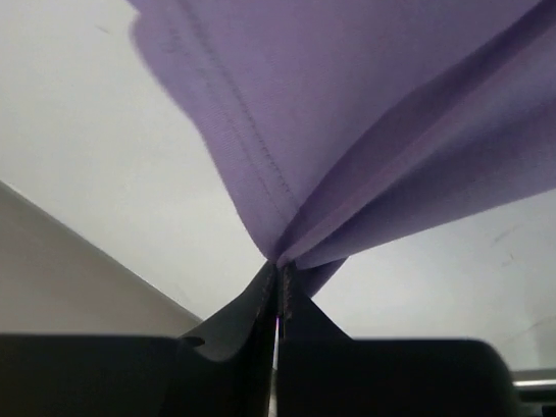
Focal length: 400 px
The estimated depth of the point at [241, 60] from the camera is 15.1cm.
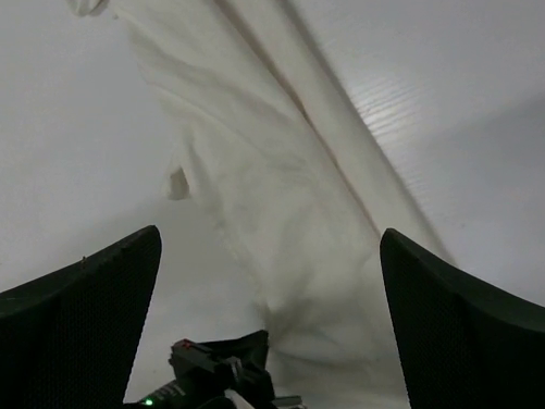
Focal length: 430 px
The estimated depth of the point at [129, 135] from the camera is 45.2cm.
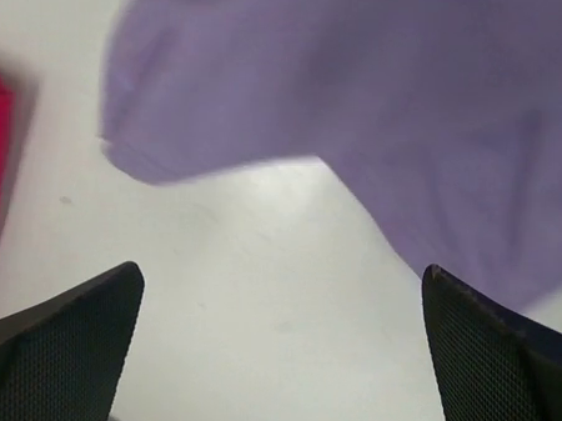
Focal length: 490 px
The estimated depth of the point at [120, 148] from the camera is 30.8cm.
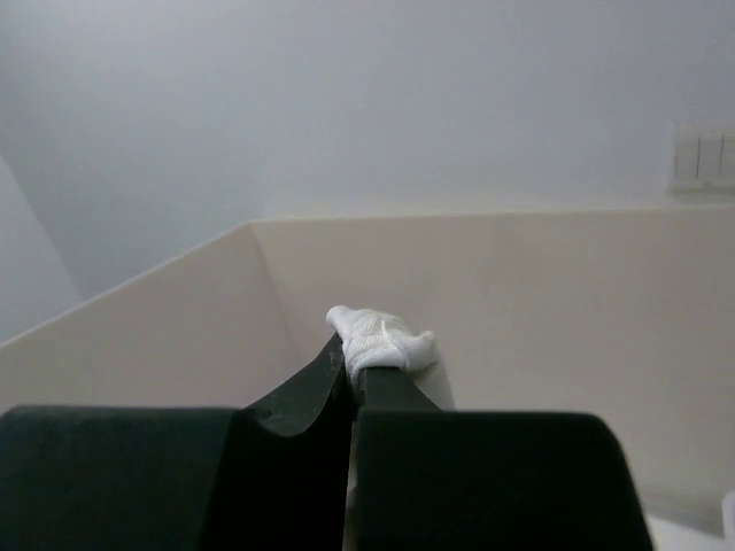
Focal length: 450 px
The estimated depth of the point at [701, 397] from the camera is 56.1cm.
